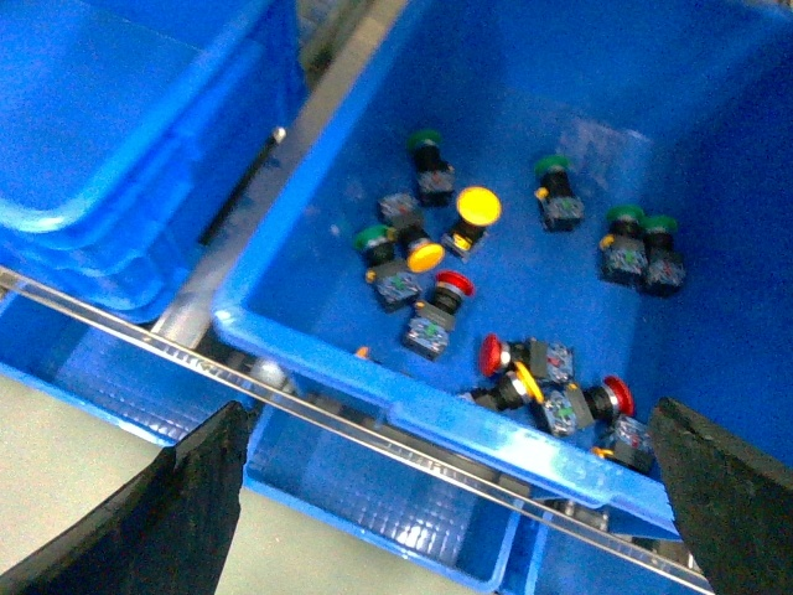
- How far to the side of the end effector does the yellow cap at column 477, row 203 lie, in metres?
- 0.063 metres right.
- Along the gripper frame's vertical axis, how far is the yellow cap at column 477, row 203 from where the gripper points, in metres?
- Shift 0.070 metres down.
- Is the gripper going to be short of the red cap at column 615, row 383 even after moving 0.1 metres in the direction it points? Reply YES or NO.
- YES
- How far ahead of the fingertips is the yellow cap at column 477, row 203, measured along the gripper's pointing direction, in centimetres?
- 33.6 centimetres along the approach axis.
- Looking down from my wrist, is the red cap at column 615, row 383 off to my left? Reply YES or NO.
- NO
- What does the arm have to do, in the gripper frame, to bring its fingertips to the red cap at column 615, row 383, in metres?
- It's 0.176 metres right, 0.195 metres down and 0.246 metres forward in the gripper's frame.
